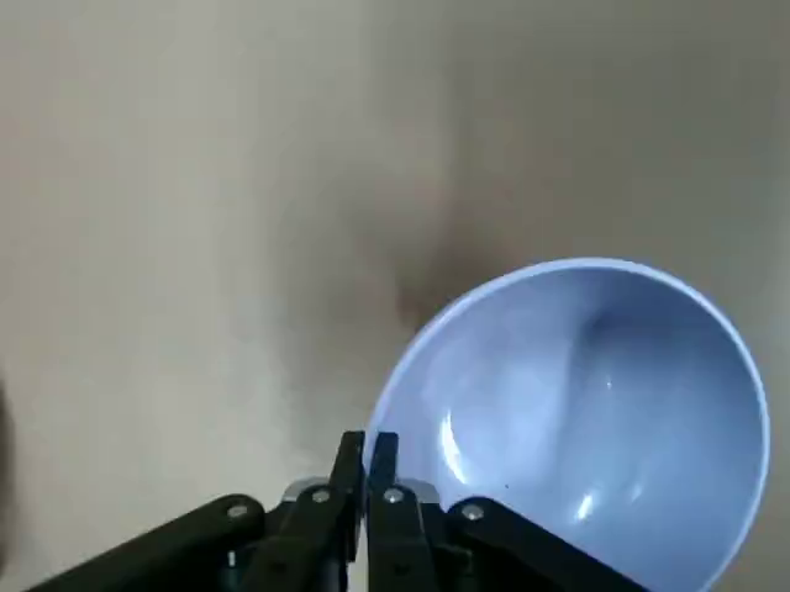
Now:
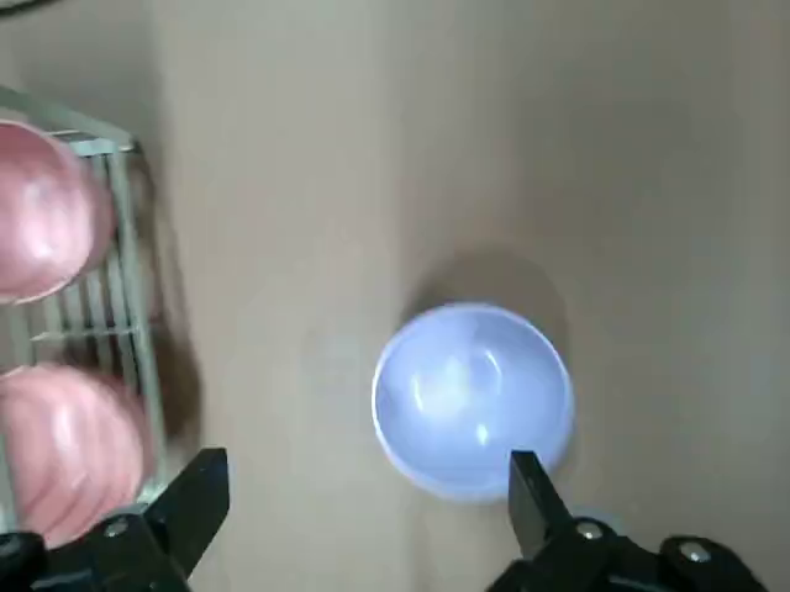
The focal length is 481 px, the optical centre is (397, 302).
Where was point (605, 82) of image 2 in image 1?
out of view
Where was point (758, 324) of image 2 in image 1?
out of view
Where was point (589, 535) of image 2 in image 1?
on the gripper
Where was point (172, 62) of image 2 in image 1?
out of view
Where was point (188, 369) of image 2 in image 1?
out of view
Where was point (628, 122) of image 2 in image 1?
out of view
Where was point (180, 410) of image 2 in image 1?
out of view
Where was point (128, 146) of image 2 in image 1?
out of view
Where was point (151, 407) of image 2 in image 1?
out of view
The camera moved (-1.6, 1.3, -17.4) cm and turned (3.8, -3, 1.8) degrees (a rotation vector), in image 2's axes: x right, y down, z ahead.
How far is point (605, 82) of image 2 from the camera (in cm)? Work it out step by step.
Same point in image 1: out of view, so can't triangulate
Estimated depth ≈ 34.0 cm
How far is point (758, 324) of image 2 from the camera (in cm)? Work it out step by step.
Same point in image 1: out of view, so can't triangulate
Estimated depth ≈ 34.3 cm
